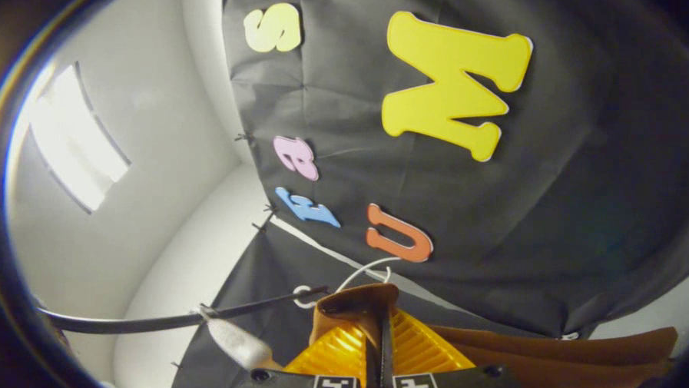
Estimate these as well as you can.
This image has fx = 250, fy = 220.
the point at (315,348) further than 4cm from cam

Yes

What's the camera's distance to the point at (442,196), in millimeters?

627

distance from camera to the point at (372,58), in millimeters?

497

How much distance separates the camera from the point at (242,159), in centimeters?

251.0

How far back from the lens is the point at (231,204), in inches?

90.6

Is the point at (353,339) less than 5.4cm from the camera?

No

